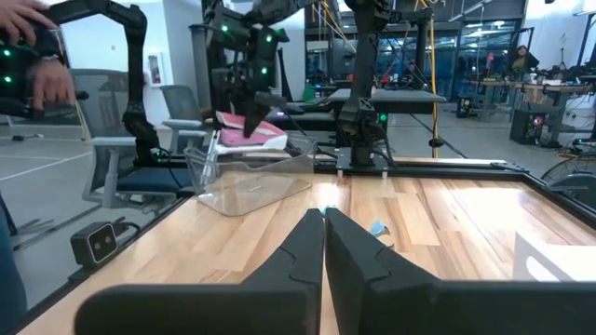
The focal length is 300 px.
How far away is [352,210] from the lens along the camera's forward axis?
1.864 ft

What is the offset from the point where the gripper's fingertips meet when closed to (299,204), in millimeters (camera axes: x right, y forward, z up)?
(-2, 491, -49)

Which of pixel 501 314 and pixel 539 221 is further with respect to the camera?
pixel 539 221

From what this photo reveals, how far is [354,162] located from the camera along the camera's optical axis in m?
0.78

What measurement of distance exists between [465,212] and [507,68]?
5288 mm

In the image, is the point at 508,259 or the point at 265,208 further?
the point at 265,208

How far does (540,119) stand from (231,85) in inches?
197.26

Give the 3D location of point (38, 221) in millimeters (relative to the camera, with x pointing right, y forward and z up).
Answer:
(-1992, 2321, -395)

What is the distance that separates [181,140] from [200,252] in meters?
1.82

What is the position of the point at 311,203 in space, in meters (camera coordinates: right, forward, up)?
(0.033, 0.604, -0.066)

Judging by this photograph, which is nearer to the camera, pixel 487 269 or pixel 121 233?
pixel 487 269

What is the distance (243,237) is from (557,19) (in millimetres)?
5895

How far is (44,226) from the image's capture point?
225.1cm

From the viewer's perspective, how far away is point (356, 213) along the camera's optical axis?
0.56 m

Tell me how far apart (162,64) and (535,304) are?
5673 millimetres

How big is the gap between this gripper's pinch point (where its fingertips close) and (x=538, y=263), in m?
0.30

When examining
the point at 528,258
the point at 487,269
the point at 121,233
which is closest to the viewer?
the point at 528,258

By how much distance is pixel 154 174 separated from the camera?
60.59 inches

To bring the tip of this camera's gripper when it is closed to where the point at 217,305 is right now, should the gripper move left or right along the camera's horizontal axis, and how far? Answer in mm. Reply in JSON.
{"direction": "left", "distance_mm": 19}

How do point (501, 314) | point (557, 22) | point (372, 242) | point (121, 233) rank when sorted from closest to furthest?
point (501, 314), point (372, 242), point (121, 233), point (557, 22)

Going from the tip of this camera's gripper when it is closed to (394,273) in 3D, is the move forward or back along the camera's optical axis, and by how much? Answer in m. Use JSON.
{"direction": "back", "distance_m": 0.048}

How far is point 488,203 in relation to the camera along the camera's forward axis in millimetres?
584

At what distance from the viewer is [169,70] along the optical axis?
16.296 feet

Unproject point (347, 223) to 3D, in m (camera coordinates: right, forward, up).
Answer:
(0.016, 0.090, -0.016)

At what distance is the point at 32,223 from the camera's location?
2.30 metres

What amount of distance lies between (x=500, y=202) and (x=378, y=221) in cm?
27.0

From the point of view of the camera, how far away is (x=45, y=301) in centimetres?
34.6
